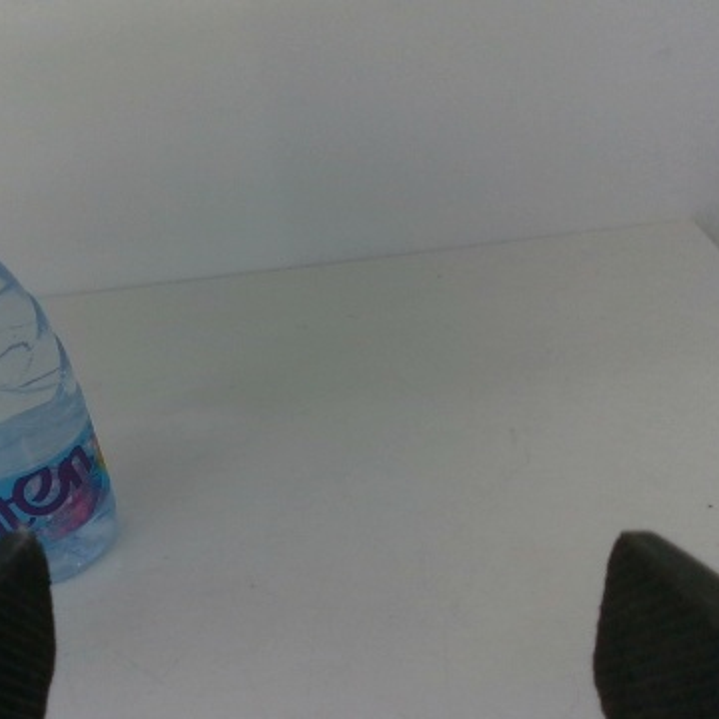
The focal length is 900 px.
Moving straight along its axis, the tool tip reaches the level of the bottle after 21 cm.
